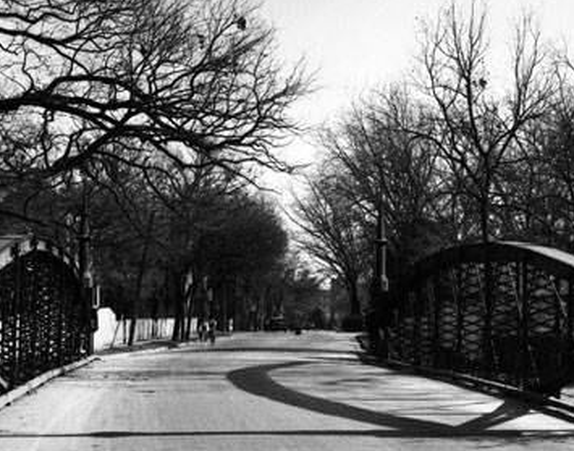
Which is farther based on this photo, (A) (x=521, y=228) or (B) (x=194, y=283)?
(B) (x=194, y=283)

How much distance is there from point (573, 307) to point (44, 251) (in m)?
10.7

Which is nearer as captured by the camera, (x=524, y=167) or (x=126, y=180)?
(x=126, y=180)

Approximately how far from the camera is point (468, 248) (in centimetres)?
2075

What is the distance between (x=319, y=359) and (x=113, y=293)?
36.1 metres

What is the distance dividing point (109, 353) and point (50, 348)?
13569 mm

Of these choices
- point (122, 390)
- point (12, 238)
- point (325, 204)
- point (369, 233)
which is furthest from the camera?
point (325, 204)

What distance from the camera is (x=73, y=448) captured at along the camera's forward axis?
11354 millimetres

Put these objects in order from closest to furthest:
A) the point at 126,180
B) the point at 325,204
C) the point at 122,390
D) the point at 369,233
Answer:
the point at 122,390 < the point at 126,180 < the point at 369,233 < the point at 325,204

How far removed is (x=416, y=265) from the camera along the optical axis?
81.8 ft

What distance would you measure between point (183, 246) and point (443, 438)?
41434mm

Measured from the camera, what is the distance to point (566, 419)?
14.7 m

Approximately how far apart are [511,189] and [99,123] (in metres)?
25.2

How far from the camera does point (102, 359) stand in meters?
32.8

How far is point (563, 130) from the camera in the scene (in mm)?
38166

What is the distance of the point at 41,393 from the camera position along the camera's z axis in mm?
18625

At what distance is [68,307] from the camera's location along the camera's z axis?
88.6 ft

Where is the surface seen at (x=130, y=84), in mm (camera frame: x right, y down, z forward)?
(-3254, -2913, 21223)

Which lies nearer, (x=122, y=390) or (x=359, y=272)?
(x=122, y=390)

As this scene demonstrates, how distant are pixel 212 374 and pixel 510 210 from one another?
21.1m

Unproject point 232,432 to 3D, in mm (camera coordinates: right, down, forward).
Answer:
(-690, 2599, 12652)

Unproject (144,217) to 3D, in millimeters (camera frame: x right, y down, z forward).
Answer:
(-6851, -379, 48982)

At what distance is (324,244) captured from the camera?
234ft
